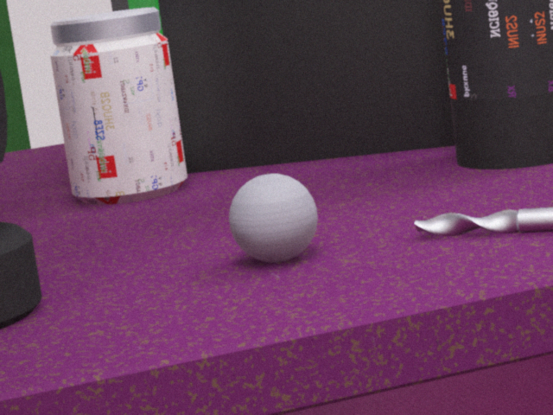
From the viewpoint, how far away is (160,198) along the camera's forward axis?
2.662 feet

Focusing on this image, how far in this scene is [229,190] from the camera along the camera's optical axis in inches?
31.76

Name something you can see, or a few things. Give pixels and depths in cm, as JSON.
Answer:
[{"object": "ball", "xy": [273, 218], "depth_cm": 58.6}, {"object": "jar", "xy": [117, 106], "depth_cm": 79.4}]

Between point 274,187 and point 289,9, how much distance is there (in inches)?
11.47

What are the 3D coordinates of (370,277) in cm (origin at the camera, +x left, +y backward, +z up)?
(-3.9, -55.9, -2.9)

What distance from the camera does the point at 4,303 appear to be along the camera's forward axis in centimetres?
55.1

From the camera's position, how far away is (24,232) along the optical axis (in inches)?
22.71

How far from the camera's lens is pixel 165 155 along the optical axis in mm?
812

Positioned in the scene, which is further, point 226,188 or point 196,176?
point 196,176

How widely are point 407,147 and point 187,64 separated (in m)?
0.15

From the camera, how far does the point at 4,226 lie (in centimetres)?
59.0

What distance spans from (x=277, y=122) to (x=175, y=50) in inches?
3.19

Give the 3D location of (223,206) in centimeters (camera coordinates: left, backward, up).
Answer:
(3.0, -76.0, 0.1)

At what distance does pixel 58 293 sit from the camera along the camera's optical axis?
1.980 ft

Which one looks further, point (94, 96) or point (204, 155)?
point (204, 155)

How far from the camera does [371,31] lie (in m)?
0.85

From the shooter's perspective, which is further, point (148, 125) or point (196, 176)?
point (196, 176)

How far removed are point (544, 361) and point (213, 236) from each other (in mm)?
2750
